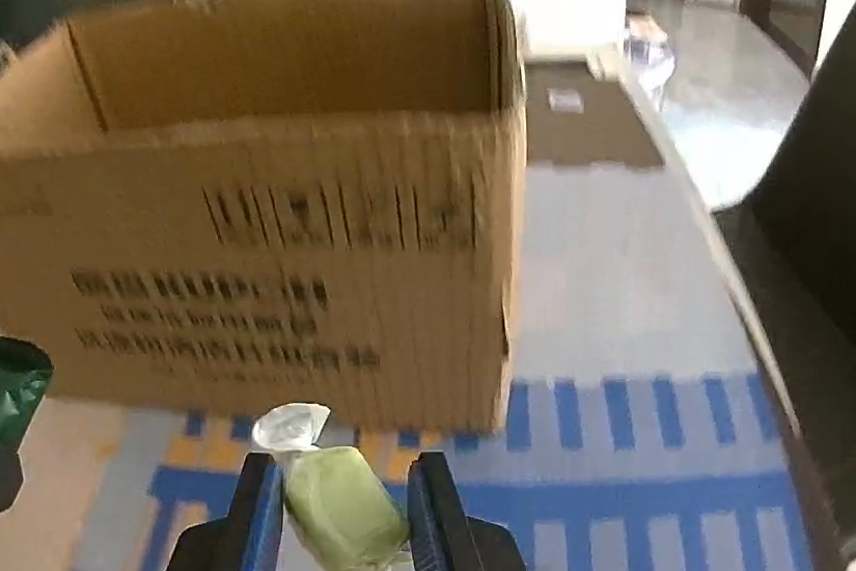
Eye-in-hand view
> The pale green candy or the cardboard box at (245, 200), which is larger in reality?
the cardboard box
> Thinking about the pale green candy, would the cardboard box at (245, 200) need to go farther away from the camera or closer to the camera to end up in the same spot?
closer
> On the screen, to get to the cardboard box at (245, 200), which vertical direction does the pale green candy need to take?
up
